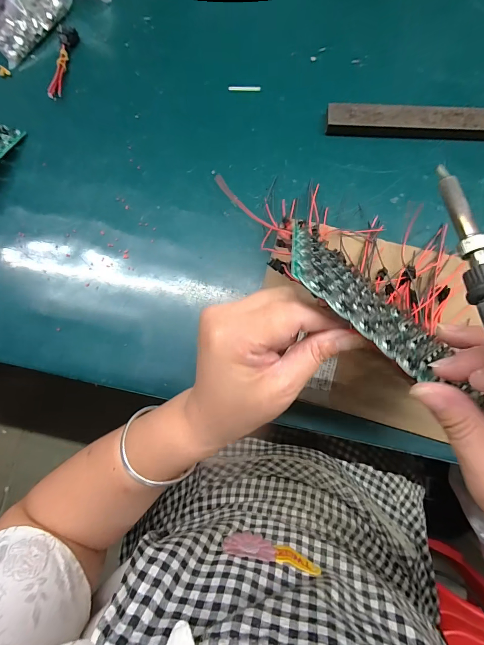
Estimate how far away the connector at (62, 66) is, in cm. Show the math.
Opposite edges: (71, 27), (56, 98)
True size ≈ 9.7 cm
Size in the image = √((71 - 56)² + (98 - 27)²) = 73 px
Focal length ≈ 300 px
Distance from the camera = focal length × true size / size in the image = 300 × 9.7 / 73 = 39.9 cm
